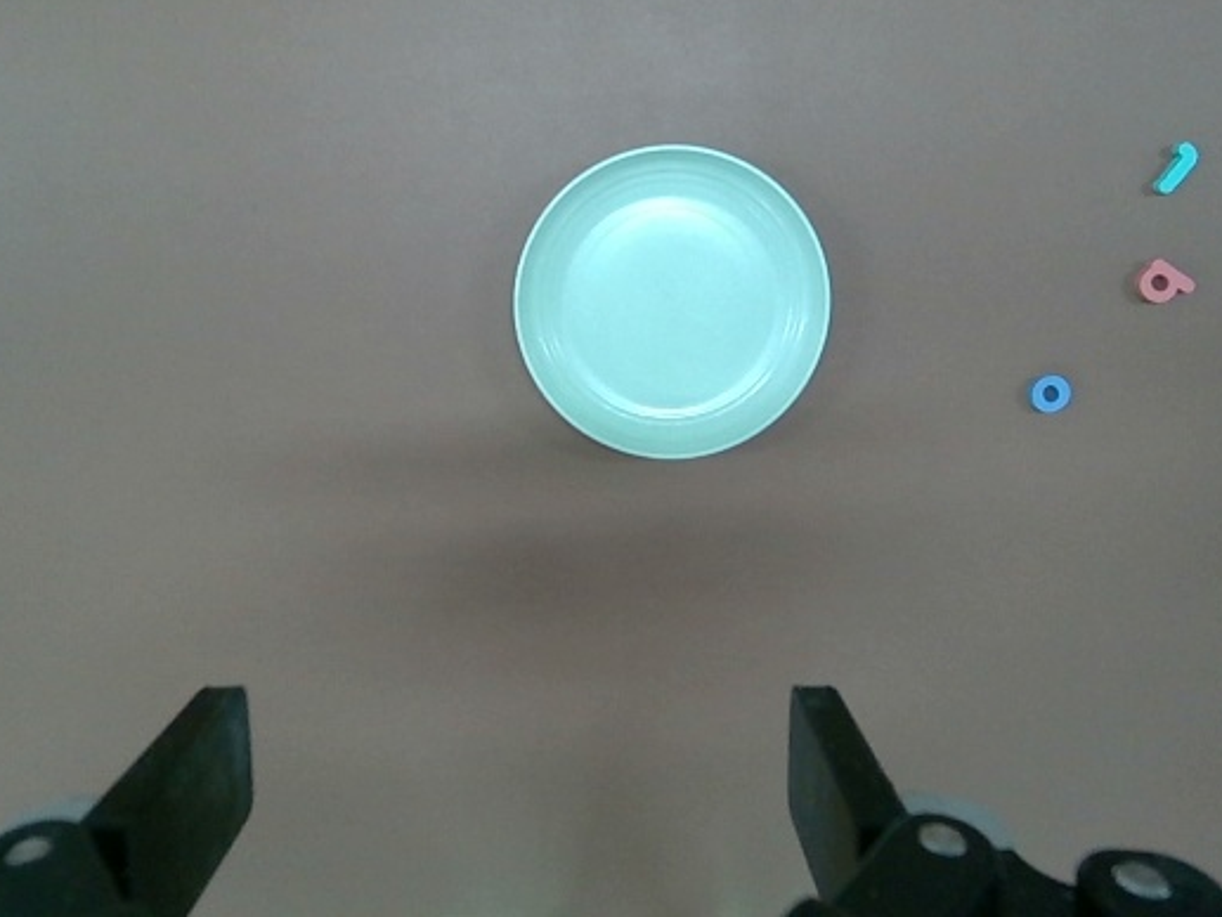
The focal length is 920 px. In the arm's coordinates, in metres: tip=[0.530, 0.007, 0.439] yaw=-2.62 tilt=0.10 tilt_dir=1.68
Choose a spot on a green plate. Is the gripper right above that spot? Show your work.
Green plate: at (674, 272)
Spot straight below the gripper: (591, 332)
Gap right in the picture ≈ 0.054 m
Gap up in the picture ≈ 0.037 m
Picture right, in the arm's axes = (cos(yaw), sin(yaw)) = (cos(-2.62), sin(-2.62)) = (-0.867, -0.498)
Picture up, in the arm's axes = (-sin(yaw), cos(yaw)) = (0.498, -0.867)
Move = gap right * picture right + gap up * picture up = 0.054 * (-0.867, -0.498) + 0.037 * (0.498, -0.867) = (-0.028, -0.059) m
Target = tip + move = (0.530, 0.007) + (-0.028, -0.059) = (0.502, -0.052) m
Length of the move = sqrt((-0.028)^2 + (-0.059)^2) = 0.065 m
Lined up (within 0.02 m)? 0.065 >= 0.02, so no
